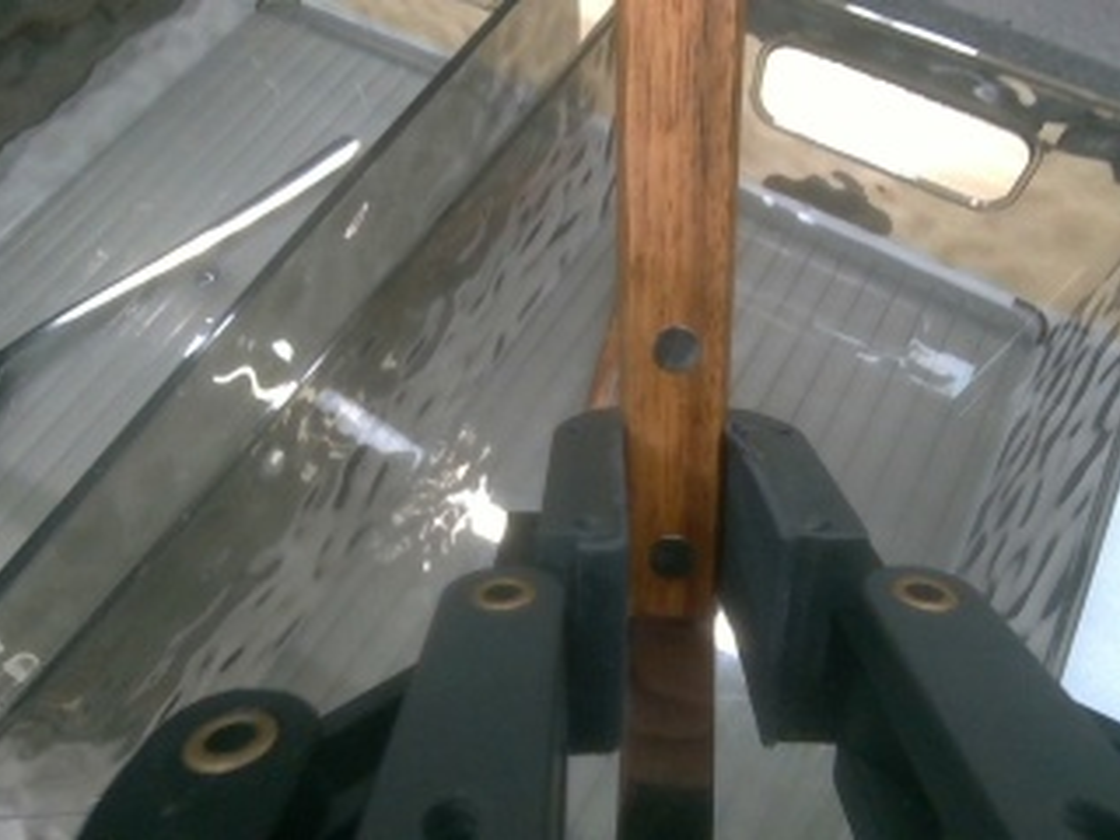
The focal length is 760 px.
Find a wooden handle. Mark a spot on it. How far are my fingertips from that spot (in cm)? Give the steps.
Where the fingertips would meet: pixel (664, 464), depth ~ 11.2 cm
Wooden handle: pixel (680, 36), depth ~ 7.5 cm
Forward = object depth - fingertip depth = 7.5 - 11.2 = -3.7 cm
Right of the fingertips ~ -0.1 cm
Down from the fingertips ~ -4.4 cm
Straight-line distance = sqrt(forward**2 + right**2 + down**2) = sqrt((-3.7)**2 + (-0.1)**2 + (-4.4)**2) = 5.7 cm
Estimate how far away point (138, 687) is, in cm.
16.0
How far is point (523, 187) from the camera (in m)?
0.206
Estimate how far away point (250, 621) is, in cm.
18.5
